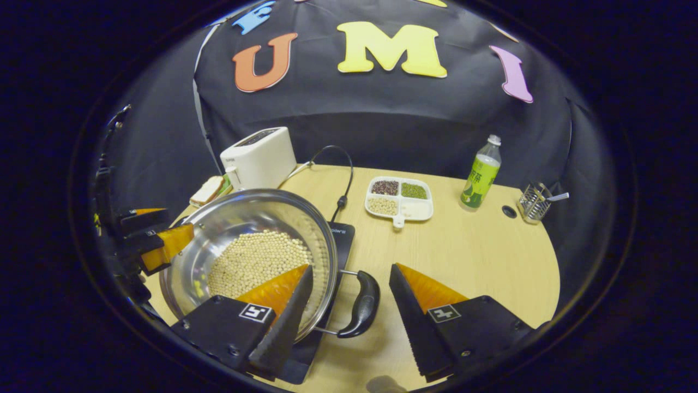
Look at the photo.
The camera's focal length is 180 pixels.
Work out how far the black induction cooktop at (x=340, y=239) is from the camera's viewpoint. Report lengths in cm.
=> Approx. 27.5 centimetres.
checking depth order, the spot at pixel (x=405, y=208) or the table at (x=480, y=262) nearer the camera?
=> The table at (x=480, y=262).
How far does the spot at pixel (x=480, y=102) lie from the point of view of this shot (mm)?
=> Approx. 378 millimetres.
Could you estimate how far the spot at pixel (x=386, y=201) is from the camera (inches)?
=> Approx. 15.9 inches.
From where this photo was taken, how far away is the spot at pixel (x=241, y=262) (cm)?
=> Approx. 21.4 centimetres.
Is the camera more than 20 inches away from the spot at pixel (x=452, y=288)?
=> No.
